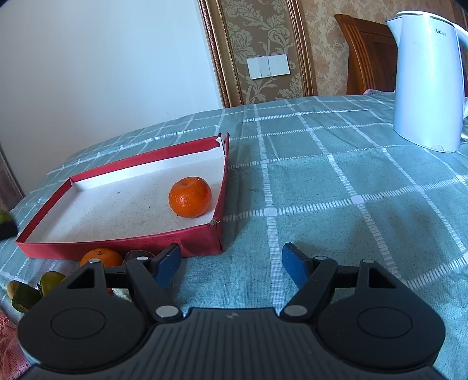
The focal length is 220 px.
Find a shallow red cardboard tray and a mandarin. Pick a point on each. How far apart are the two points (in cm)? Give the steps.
Shallow red cardboard tray: at (54, 234), depth ≈ 24.8 cm
Mandarin: at (190, 194), depth ≈ 20.7 cm
Gap across the image ≈ 23.9 cm
Depth gap = 24.8 − 20.7 = 4.1 cm
Distance = √(gap across the image² + depth gap²) = √(23.9² + 4.1²) = 24.2 cm
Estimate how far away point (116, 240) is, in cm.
16.3
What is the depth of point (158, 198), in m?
0.268
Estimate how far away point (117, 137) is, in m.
0.654
